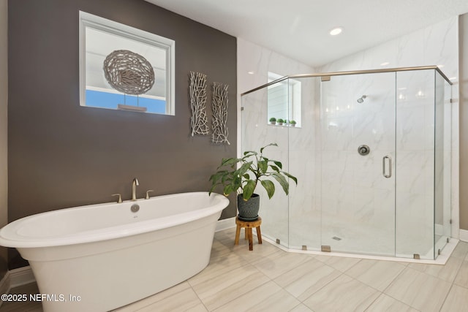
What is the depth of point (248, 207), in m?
2.105
